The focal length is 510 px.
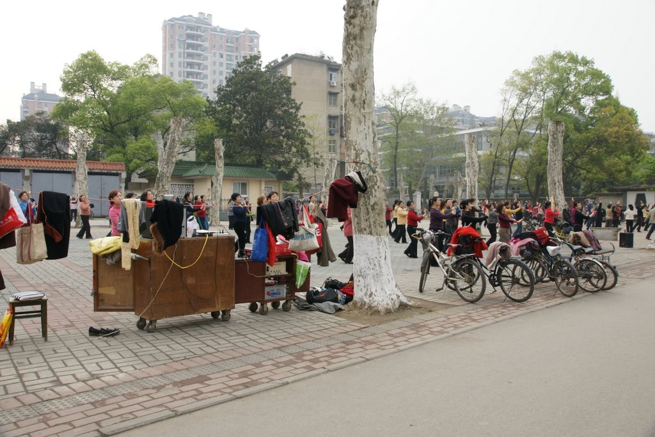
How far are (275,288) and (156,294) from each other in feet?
6.02

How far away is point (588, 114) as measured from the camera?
4091 centimetres

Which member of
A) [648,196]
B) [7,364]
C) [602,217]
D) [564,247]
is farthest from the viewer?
[648,196]

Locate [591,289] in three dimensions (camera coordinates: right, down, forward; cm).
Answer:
(483, 130, 941)

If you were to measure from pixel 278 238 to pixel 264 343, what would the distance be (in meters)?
2.17

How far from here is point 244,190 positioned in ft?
148

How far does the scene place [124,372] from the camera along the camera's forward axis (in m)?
4.99

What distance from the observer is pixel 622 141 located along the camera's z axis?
38031 millimetres

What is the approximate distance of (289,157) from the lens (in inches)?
1842

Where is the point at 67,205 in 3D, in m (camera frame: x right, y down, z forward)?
(-3.12, -0.16, 6.17)

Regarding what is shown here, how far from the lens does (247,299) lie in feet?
23.8

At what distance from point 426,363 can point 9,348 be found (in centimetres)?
453

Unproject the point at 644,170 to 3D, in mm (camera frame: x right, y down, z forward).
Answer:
(27385, -4145, 44469)

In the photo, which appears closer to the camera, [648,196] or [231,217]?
[231,217]

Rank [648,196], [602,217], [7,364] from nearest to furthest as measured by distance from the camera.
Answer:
[7,364], [602,217], [648,196]

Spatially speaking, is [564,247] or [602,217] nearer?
[564,247]

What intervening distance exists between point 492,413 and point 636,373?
1.89m

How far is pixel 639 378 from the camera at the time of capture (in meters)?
4.78

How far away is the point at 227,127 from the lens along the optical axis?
4484 centimetres

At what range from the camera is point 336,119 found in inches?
2500

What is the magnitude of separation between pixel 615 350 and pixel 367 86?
4.74 metres

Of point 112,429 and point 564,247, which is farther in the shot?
point 564,247

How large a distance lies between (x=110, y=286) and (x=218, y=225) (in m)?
22.7
